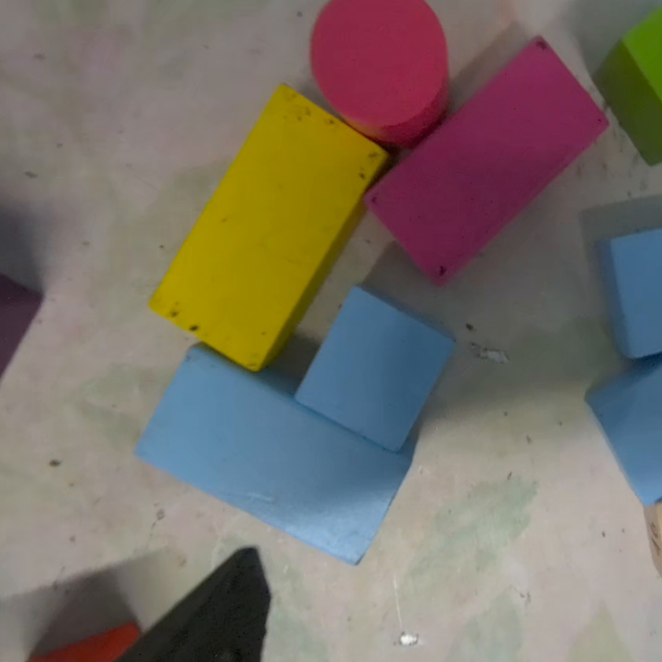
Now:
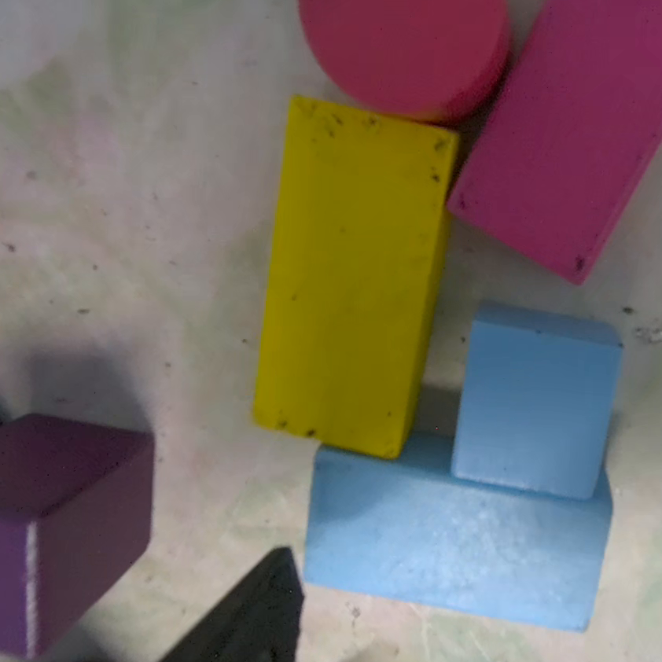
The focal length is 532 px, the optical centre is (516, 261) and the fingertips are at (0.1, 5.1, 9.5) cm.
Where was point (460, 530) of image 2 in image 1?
[284, 448]
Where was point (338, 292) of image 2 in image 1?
[259, 228]
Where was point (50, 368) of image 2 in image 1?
out of view
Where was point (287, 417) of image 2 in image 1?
[179, 309]
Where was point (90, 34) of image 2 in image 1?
out of view
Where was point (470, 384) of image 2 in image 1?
[330, 340]
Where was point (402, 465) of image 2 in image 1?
[257, 378]
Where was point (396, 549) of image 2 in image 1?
[225, 448]
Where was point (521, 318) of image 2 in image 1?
[390, 300]
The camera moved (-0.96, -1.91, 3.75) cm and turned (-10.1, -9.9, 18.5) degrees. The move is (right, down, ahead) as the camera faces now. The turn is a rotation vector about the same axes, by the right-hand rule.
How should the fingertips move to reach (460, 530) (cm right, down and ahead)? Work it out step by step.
Same point in image 1: (284, 448)
Lens distortion: small
Without the rotation = (284, 448) rotated by (10.1, 9.9, -18.5) degrees = (443, 386)
Shift in y = 386 - 530 = -144 px
Pixels from centre = 386 - 261 = 125 px
Depth = (focal length * move down - pixels from centre * move ahead) / shift = (532 * (-1.91) - 125 * 3.75) / (-144) = (-1016.12 - 468.75) / (-144) = -1484.87 / (-144) = 10.3 cm
Right of the camera: about -1.1 cm
Down from the camera: about 4.9 cm
From the fingertips = (right, down, depth) - fingertips = (-1.1, 4.9, 10.3) - (0.1, 5.1, 9.5) = (-1.2, -0.2, 0.8) cm
Between the fingers? maybe
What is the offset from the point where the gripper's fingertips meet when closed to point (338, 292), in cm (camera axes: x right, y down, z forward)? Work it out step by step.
Same point in image 1: (259, 228)
Lens distortion: small
Without the rotation = (259, 228) rotated by (10.1, 9.9, -18.5) degrees = (349, 204)
Shift in y = 204 - 292 = -88 px
Pixels from centre = 204 - 261 = -57 px
Depth = (focal length * move down - pixels from centre * move ahead) / shift = (532 * (-1.91) - (-57) * 3.75) / (-88) = (-1016.12 - (-213.75)) / (-88) = -802.37 / (-88) = 9.1 cm
Right of the camera = (x - centre x) * depth / focal length = (338 - 516) * 9.1 / 532 = -3.0 cm
Down from the camera = (y - centre y) * depth / focal length = (292 - 261) * 9.1 / 532 = 0.5 cm
From the fingertips = (right, down, depth) - fingertips = (-3.0, 0.5, 9.1) - (0.1, 5.1, 9.5) = (-3.1, -4.6, -0.4) cm
Between the fingers? no
